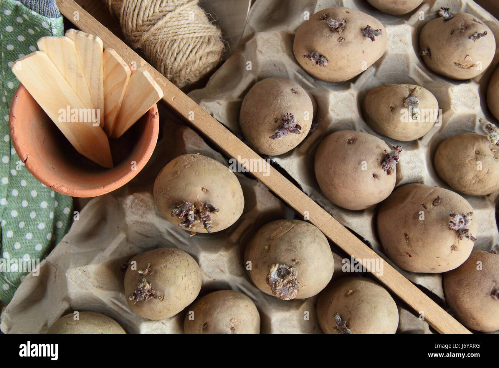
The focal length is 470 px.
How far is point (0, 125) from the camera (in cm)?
28.7
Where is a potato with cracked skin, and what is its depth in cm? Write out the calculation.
Pixel: (426, 228)
Edges: (378, 215), (473, 241)
Span in pixels = sqrt((473 - 378)**2 + (241 - 215)**2) = 98 px
Real span ~ 6.0 cm
Distance = focal length * real span / span in pixels = 470 * 6.0 / 98 = 28.8 cm
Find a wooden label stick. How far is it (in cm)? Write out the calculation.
Pixel: (63, 106)
Edges: (24, 57), (111, 166)
Span in pixels = sqrt((111 - 24)**2 + (166 - 57)**2) = 139 px
Real span ~ 6.9 cm
Distance = focal length * real span / span in pixels = 470 * 6.9 / 139 = 23.3 cm
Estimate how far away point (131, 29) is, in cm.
29.5
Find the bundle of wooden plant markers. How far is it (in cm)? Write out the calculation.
Pixel: (86, 91)
Edges: (34, 52), (131, 124)
Span in pixels = sqrt((131 - 34)**2 + (124 - 52)**2) = 121 px
Real span ~ 5.8 cm
Distance = focal length * real span / span in pixels = 470 * 5.8 / 121 = 22.5 cm
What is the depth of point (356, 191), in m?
0.287
